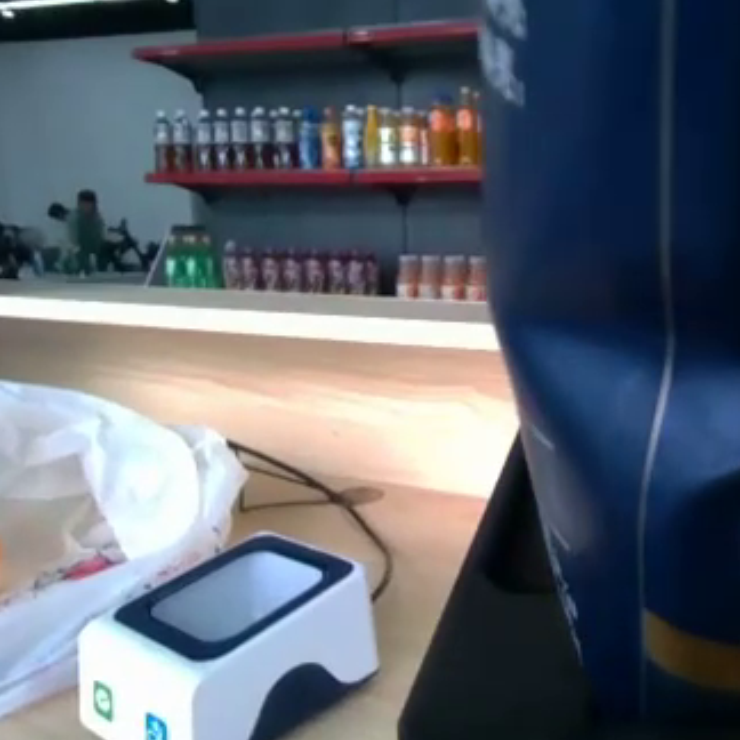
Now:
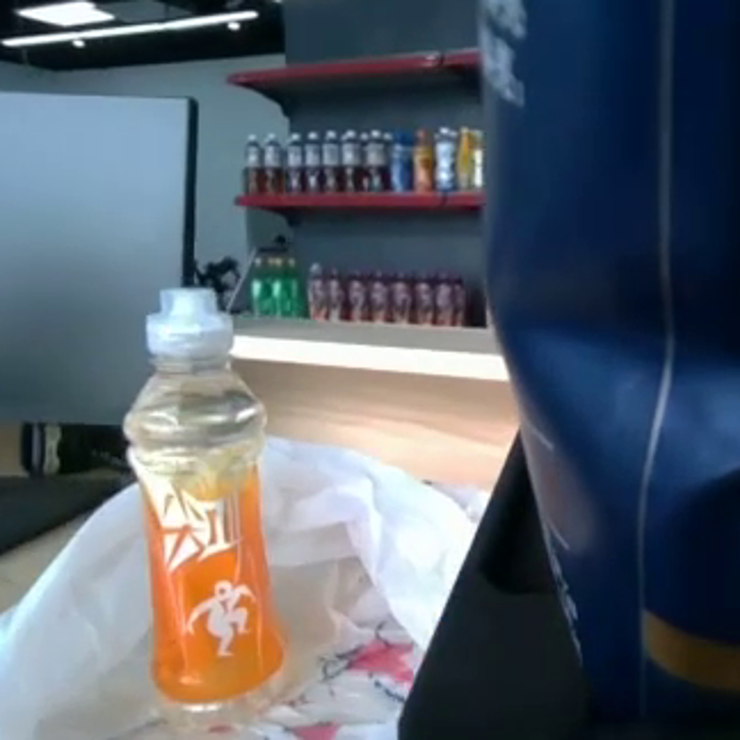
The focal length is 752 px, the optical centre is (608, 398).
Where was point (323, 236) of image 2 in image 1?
[239, 214]
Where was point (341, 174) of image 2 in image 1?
[250, 151]
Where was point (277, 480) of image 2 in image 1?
[14, 420]
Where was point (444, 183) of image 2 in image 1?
[351, 161]
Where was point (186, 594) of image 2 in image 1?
out of view
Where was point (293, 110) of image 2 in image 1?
[206, 87]
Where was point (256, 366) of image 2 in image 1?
[71, 327]
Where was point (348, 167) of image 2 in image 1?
[257, 144]
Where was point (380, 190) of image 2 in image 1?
[290, 168]
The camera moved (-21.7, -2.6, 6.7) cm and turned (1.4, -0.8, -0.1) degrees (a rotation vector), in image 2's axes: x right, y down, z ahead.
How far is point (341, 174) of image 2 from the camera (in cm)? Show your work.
In image 1: (250, 151)
Lens distortion: small
With the camera's turn undone = (250, 151) rotated by (-1.4, 0.8, 0.1) degrees = (266, 172)
Shift in x = 266 - 341 = -75 px
Pixels from centre = 266 - 608 = -342 px
Depth = (focal length · move right - pixels from centre · move ahead) / shift = (752 · (-21.7) - (-342) · 6.7) / (-75) = (-16318.4 - (-2291.4)) / (-75) = -14027 / (-75) = 187.0 cm
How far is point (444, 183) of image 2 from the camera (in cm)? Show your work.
In image 1: (351, 161)
Lens distortion: small
With the camera's turn undone = (351, 161) rotated by (-1.4, 0.8, 0.1) degrees = (365, 182)
Shift in x = 365 - 444 = -79 px
Pixels from centre = 365 - 608 = -243 px
Depth = (focal length · move right - pixels from centre · move ahead) / shift = (752 · (-21.7) - (-243) · 6.7) / (-79) = (-16318.4 - (-1628.1)) / (-79) = -14690.3 / (-79) = 186.0 cm
